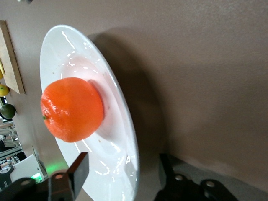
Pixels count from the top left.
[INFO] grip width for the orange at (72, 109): 0.067 m.
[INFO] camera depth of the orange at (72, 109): 0.167 m.
